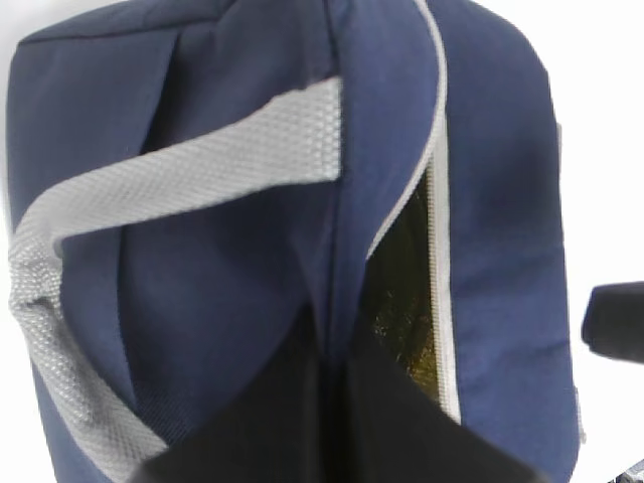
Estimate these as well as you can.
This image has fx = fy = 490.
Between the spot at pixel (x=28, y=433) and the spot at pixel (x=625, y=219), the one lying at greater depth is the spot at pixel (x=625, y=219).
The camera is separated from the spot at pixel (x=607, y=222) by 47.1 centimeters.
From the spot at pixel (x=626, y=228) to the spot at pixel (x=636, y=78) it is 14.3 centimeters.
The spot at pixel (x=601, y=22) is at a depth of 45.1 centimeters.
